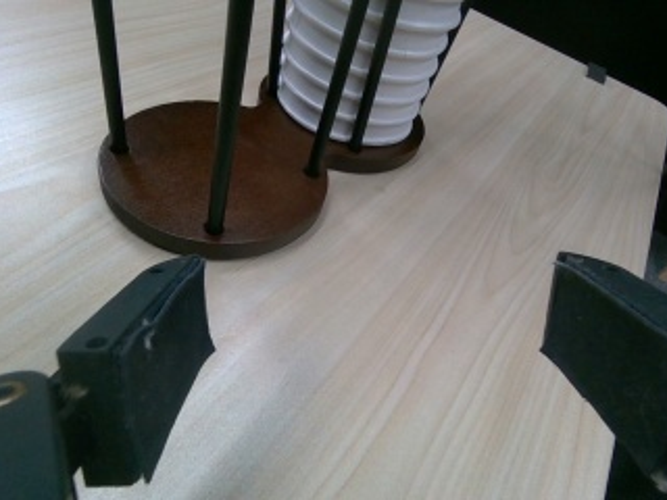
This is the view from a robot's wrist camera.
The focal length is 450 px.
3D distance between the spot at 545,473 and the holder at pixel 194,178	18.9 centimeters
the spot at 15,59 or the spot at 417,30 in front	the spot at 417,30
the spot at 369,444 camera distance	15.9 centimeters
